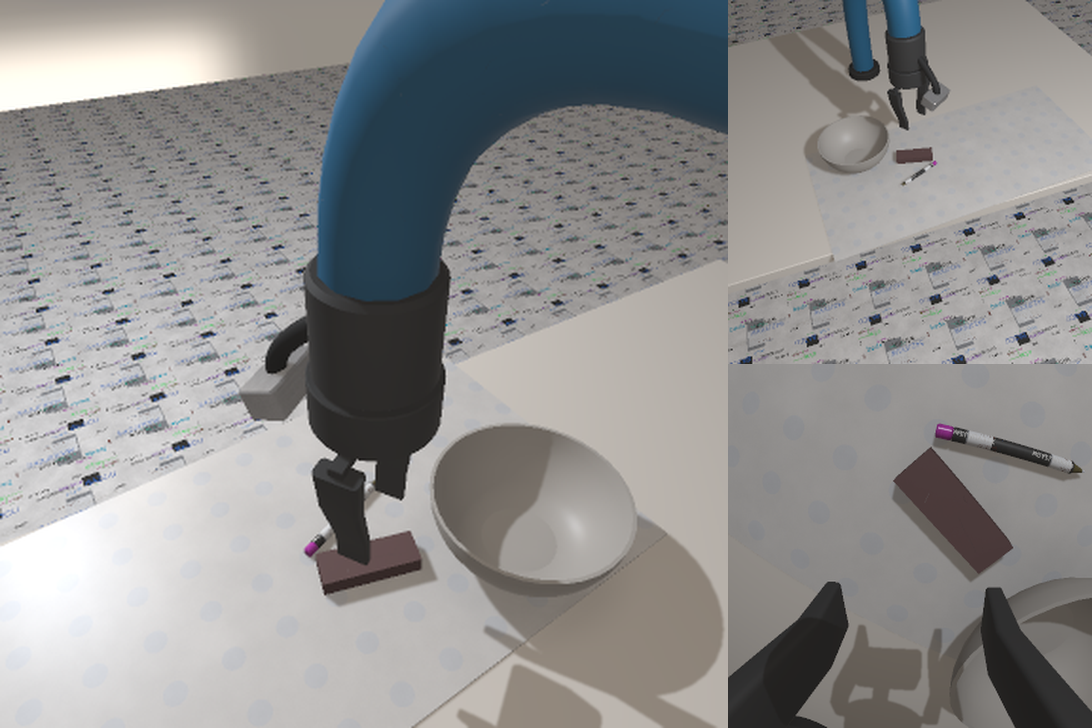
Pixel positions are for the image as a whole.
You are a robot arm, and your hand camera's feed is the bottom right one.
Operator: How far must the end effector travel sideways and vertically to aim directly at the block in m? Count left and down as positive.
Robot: [-0.018, -0.014]
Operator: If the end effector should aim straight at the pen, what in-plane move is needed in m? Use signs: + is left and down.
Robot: [-0.049, -0.052]
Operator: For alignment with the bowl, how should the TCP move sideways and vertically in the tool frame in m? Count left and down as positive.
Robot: [-0.127, 0.110]
